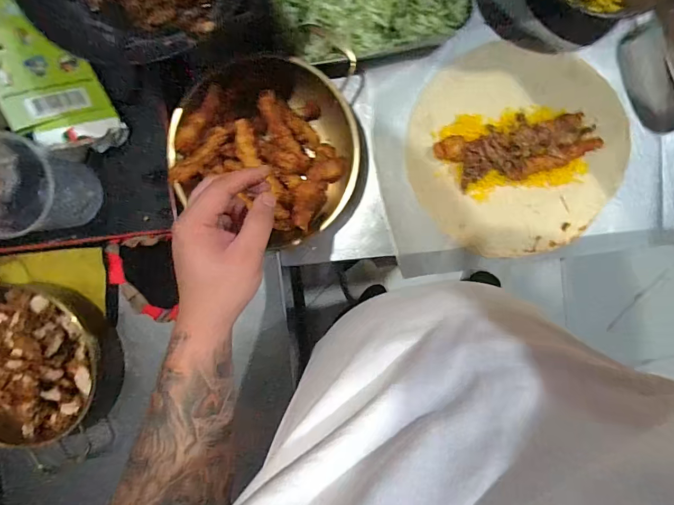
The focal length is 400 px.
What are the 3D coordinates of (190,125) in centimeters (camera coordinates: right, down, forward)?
(-17.5, -15.2, 48.0)

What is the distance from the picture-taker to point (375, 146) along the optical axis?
0.51 meters

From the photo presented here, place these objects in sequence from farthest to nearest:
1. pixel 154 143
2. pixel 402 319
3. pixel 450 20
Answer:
1. pixel 154 143
2. pixel 450 20
3. pixel 402 319

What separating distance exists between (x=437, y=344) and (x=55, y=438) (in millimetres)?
566

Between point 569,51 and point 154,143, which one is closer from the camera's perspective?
point 569,51

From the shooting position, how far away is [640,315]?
4.154ft

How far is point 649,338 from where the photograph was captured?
1261 millimetres

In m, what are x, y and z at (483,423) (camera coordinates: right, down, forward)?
(0.083, 0.096, 0.219)

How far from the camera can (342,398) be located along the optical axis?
265mm

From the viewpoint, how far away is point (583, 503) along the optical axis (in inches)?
6.46

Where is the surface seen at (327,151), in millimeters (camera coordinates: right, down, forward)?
(-12, -128, 504)

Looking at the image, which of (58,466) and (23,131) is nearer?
(23,131)

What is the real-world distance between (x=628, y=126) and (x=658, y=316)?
1.06m

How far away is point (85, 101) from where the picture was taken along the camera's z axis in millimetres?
505

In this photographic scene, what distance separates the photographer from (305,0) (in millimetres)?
477

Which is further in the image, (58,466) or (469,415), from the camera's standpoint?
(58,466)

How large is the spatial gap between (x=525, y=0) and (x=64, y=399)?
2.580 ft

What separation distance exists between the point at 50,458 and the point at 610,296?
151.0 cm

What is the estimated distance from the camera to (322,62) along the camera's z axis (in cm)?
46.8

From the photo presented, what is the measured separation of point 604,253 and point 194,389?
4.470 ft

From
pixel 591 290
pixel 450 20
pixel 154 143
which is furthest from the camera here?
pixel 591 290

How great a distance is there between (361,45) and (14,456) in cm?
70.0

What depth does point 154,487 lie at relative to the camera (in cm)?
30.8
